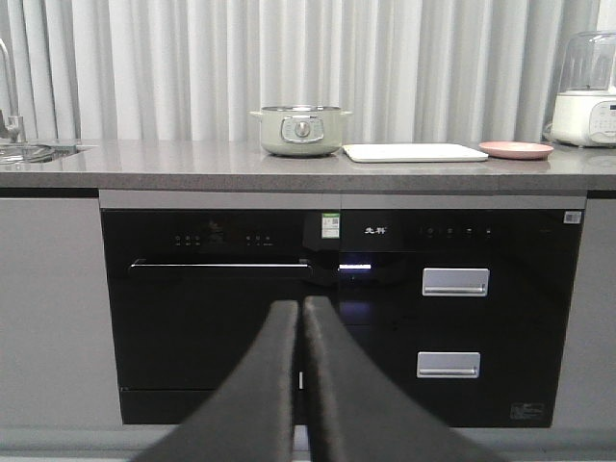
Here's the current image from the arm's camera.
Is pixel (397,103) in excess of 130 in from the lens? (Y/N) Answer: N
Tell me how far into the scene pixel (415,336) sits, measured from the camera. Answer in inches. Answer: roughly 49.1 in
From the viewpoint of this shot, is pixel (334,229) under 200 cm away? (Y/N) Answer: Y
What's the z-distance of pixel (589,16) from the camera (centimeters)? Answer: roughly 166.9 cm
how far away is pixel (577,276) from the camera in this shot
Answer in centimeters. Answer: roughly 119.3 cm
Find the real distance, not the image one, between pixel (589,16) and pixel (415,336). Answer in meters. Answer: roughly 1.305 m
